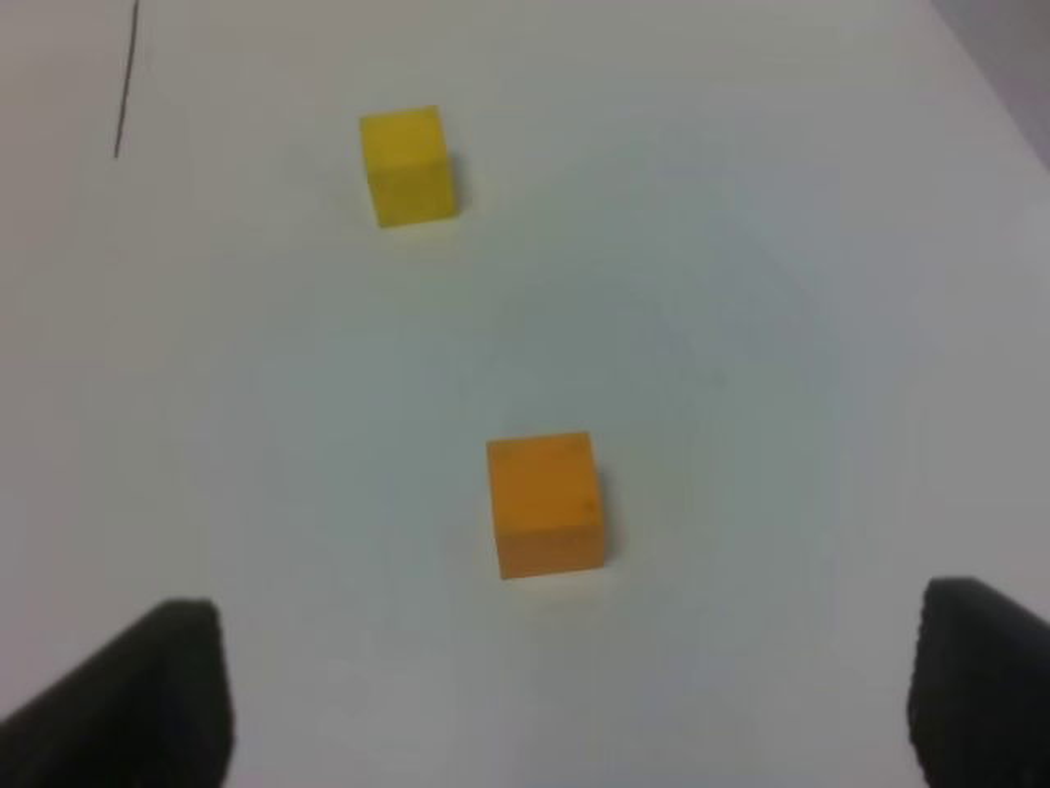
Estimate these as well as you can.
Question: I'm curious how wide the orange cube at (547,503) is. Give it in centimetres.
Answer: Looks like 3.9 cm.

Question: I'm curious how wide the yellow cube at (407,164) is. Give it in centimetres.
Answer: Looks like 3.9 cm.

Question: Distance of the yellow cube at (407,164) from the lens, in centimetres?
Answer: Depth: 46.8 cm.

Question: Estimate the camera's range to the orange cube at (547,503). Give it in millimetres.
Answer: The camera is 359 mm from the orange cube at (547,503).

